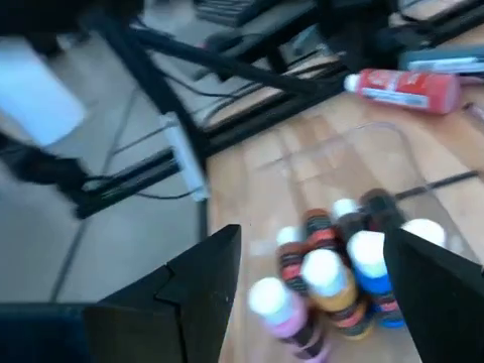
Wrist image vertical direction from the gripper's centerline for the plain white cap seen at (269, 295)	Down
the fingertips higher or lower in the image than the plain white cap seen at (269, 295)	Higher
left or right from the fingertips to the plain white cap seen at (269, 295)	Left
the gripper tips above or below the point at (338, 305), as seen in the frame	Above
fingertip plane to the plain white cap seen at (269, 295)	0.088 metres
